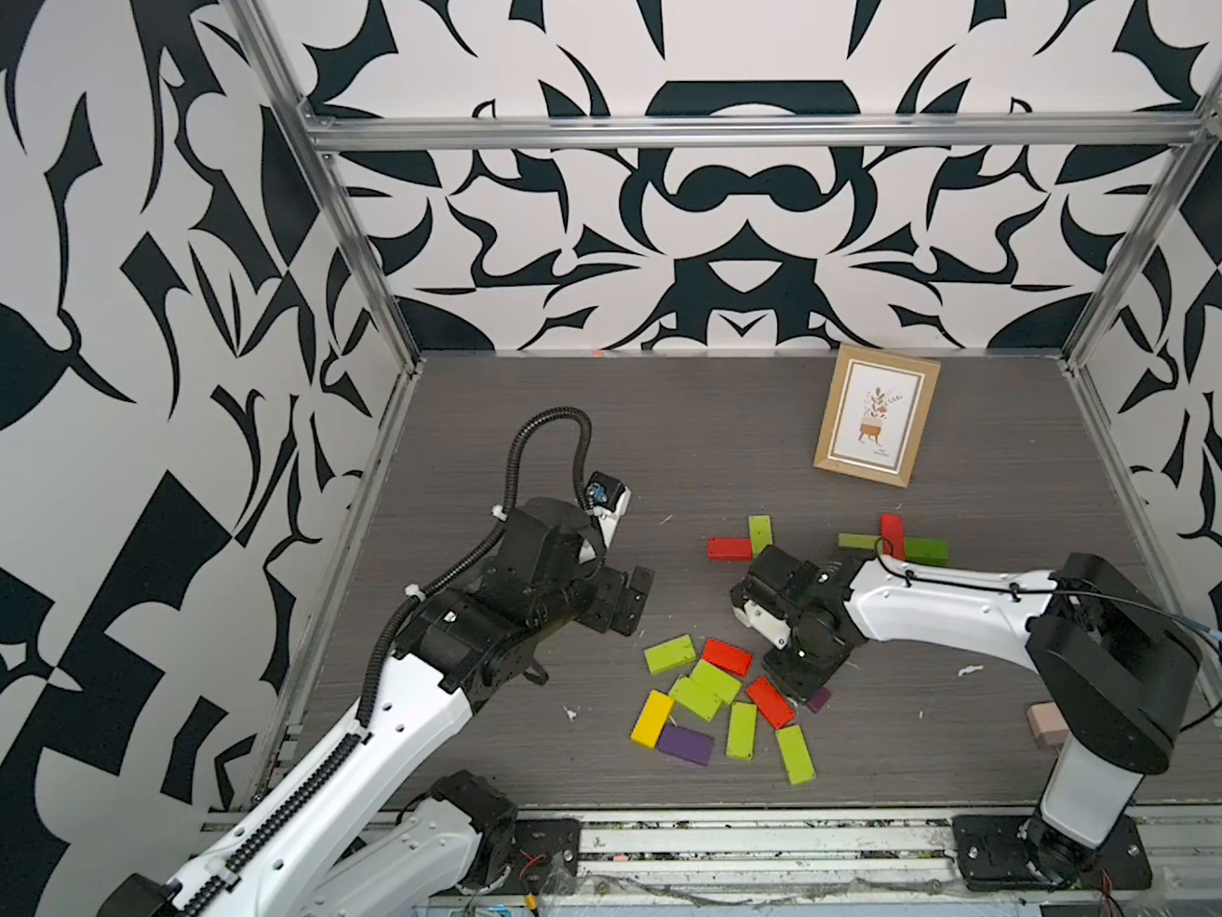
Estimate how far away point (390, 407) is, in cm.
122.6
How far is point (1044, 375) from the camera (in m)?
1.242
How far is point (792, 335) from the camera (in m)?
1.244
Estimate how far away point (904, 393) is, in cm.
101.5
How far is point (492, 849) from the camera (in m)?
0.653
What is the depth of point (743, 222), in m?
1.074
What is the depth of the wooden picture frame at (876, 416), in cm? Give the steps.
Edge pixels: (863, 478), (890, 355)
Real size ≈ 18.8 cm
Size in the image = √((890 - 863)² + (478 - 355)²) = 126 px
Focal length ≈ 710 px
Distance = focal length · real size / size in the image = 710 · 18.8 / 126 = 105.9 cm
